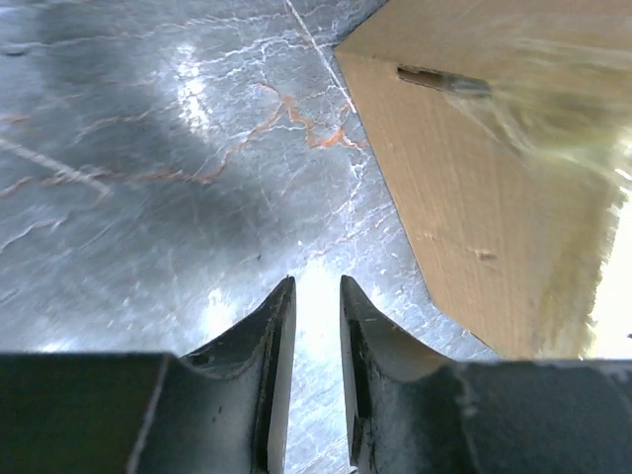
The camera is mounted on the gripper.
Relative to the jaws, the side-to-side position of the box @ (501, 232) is 2.4 inches to the right.
